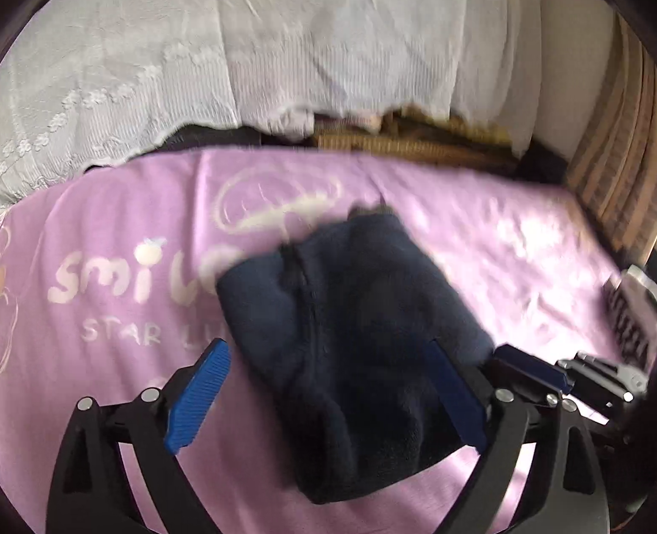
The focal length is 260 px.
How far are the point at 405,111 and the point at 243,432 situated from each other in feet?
2.012

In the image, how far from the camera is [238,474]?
0.117 m

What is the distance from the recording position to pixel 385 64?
38.6 cm

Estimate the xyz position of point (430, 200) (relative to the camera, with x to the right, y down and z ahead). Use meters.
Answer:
(0.145, -0.096, 0.343)

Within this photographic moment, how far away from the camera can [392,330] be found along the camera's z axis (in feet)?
0.491

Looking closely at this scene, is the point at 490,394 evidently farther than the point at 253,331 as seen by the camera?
No

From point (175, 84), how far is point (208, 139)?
0.460 ft

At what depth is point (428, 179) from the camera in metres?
0.377

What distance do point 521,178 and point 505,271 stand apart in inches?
27.29

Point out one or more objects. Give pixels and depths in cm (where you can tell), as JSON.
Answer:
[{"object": "white lace cover", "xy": [203, 77]}, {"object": "purple blanket", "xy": [69, 371]}, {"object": "navy garment", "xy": [356, 331], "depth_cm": 15.9}, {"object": "small checked cloth", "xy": [630, 311]}]

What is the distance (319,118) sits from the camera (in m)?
0.471

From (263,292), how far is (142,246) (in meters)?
0.163

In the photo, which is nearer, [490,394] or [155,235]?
[490,394]

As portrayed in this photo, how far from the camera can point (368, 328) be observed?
0.156 metres

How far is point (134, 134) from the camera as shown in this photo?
349 mm

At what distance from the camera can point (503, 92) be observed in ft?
1.568

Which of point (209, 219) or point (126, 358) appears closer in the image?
point (126, 358)

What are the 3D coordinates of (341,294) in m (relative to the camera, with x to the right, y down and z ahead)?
(0.009, 0.019, 0.181)
